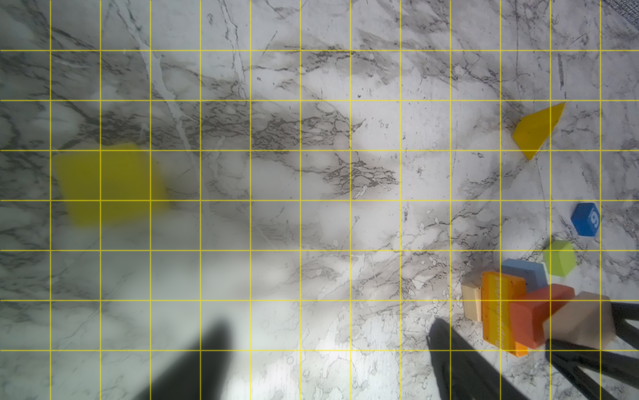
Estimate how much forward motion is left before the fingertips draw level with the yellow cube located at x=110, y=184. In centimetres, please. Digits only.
3.4
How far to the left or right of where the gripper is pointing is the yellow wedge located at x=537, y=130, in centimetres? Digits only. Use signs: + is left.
-22.3
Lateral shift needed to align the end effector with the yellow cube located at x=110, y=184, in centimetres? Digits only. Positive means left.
9.7
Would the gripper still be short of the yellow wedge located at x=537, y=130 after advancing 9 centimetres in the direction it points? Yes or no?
yes
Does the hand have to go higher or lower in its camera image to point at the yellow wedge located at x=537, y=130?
up
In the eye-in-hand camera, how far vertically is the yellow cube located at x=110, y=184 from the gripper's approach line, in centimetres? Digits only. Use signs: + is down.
-5.1
